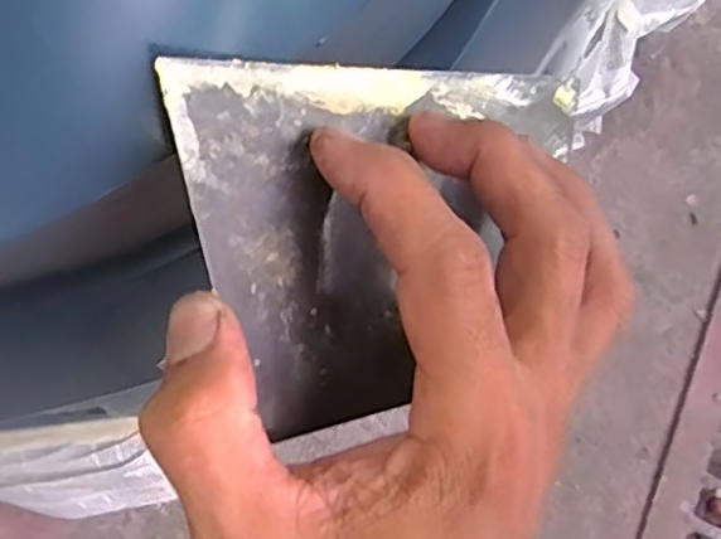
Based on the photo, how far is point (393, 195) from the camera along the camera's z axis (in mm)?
172

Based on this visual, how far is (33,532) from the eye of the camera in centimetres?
86.4

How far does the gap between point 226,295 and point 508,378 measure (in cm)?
7.2

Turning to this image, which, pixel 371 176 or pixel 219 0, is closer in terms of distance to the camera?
pixel 371 176

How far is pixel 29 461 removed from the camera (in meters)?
0.696

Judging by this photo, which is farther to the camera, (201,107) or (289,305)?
(289,305)

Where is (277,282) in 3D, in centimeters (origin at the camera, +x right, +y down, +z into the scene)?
(-2.2, 0.3, 19.2)

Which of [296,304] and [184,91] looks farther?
[296,304]

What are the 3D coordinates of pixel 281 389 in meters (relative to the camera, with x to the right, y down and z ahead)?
(-0.021, 0.032, 0.197)

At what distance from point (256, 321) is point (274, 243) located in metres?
0.021

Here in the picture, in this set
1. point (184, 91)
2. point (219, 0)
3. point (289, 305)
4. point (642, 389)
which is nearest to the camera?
point (184, 91)

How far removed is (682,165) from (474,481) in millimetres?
856

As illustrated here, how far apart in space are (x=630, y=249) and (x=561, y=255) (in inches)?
30.26

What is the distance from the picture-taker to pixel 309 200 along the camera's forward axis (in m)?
0.196

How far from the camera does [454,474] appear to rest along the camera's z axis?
170mm

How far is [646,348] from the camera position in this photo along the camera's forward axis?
0.883 metres

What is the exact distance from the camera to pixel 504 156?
189 millimetres

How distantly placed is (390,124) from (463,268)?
59 millimetres

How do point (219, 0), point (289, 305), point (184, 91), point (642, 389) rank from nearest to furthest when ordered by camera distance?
point (184, 91), point (289, 305), point (219, 0), point (642, 389)

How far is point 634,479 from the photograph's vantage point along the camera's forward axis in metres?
0.858

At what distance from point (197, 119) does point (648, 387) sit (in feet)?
2.672

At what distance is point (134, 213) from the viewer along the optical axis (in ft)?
0.901

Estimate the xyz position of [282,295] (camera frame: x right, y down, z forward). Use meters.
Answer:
(-0.020, 0.007, 0.194)
